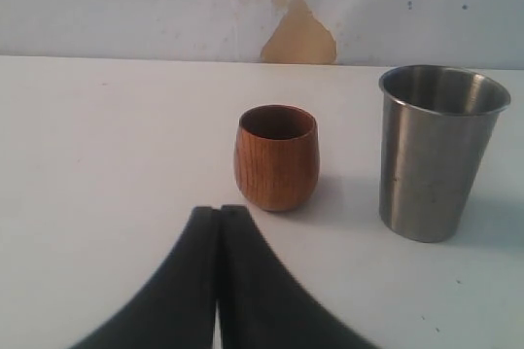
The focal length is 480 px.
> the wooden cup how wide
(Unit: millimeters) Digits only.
72
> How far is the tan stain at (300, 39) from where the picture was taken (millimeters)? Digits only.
683
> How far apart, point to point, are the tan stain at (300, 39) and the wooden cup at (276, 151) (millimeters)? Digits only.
327
